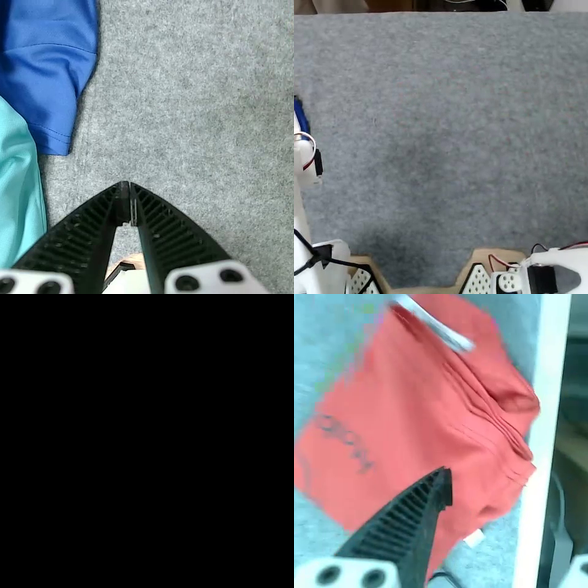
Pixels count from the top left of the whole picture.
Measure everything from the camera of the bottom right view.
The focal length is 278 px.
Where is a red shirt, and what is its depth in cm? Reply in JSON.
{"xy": [417, 417], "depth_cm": 20.6}
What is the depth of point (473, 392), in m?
0.200
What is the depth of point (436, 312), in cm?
18.8
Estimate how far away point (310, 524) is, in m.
0.228
